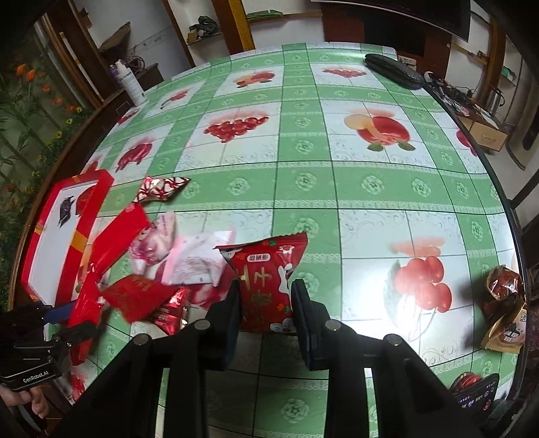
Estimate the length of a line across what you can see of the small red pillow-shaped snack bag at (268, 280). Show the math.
Real size ≈ 4.9 cm
Opposite edges: (261, 239), (277, 332)
Size in pixels = sqrt((277 - 261)^2 + (332 - 239)^2) = 94 px
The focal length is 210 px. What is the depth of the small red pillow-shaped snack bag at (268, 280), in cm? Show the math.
Depth = focal length * real size / size in pixels = 210 * 4.9 / 94 = 10.9 cm
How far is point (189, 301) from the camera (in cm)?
16.1
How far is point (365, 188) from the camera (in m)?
0.179
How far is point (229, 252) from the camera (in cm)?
11.1
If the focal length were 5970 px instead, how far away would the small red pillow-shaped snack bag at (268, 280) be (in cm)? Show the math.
Depth = focal length * real size / size in pixels = 5970 * 4.9 / 94 = 311.2 cm
